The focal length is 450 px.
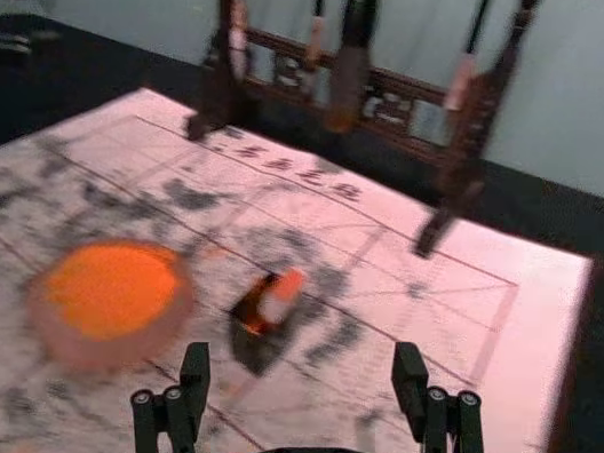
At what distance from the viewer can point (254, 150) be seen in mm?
434

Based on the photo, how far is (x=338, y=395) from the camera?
0.245 m

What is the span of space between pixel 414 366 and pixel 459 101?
0.698 ft

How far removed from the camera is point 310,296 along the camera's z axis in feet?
0.977

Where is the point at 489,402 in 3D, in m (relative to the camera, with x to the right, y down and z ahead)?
(0.101, 0.095, 0.251)

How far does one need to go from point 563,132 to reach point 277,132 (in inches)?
10.48

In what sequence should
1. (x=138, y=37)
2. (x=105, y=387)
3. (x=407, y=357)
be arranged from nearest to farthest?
(x=407, y=357)
(x=105, y=387)
(x=138, y=37)

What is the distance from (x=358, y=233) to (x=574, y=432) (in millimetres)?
178

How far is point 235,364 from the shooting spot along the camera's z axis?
0.836ft

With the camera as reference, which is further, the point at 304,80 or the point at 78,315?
the point at 304,80

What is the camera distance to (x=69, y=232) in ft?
1.064

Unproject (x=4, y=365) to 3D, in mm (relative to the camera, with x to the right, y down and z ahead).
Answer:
(-164, 76, 240)

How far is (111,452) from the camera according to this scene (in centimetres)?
21.2

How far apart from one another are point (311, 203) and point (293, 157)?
73 mm

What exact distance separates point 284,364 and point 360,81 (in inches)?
8.10

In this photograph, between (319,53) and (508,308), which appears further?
(319,53)

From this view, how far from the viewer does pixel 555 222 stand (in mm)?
380

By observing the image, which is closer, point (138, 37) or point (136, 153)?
point (136, 153)

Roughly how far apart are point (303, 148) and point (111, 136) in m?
0.191

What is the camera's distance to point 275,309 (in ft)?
0.683

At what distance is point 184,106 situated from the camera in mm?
495

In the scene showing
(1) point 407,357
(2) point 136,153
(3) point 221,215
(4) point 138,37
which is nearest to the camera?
(1) point 407,357

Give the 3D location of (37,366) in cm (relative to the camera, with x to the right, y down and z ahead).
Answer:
(-14.6, 7.7, 24.1)
